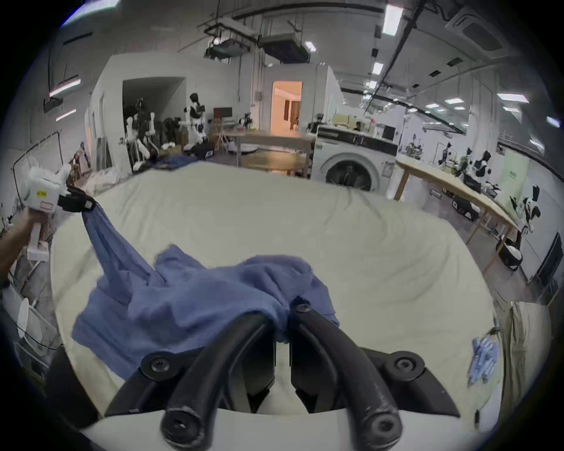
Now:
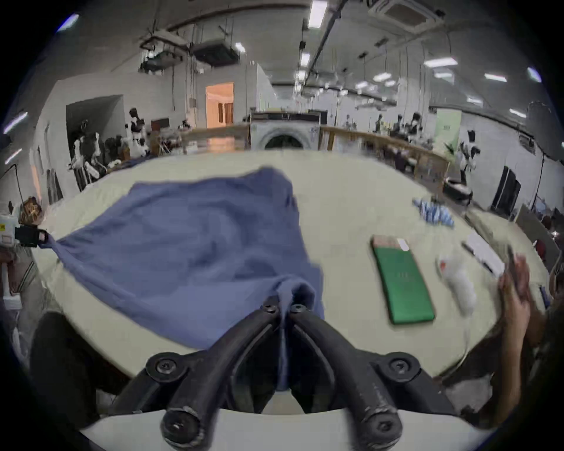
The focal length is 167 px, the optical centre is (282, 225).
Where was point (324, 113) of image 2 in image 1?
[391, 129]
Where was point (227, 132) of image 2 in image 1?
[289, 143]
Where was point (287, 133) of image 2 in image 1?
[356, 160]
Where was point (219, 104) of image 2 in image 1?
[286, 101]
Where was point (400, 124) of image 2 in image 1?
[468, 159]
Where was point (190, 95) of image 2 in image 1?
[256, 88]
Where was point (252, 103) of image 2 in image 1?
[320, 107]
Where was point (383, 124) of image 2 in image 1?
[450, 154]
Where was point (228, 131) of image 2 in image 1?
[291, 142]
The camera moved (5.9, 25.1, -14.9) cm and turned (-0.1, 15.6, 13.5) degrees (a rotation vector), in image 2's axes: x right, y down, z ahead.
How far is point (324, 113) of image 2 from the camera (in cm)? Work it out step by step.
In image 1: (391, 129)
Lens distortion: too large to triangulate
Depth by eye ≈ 649.6 cm
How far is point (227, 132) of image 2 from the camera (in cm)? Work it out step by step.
In image 1: (289, 143)
Lens distortion: too large to triangulate
Depth by eye ≈ 137.0 cm
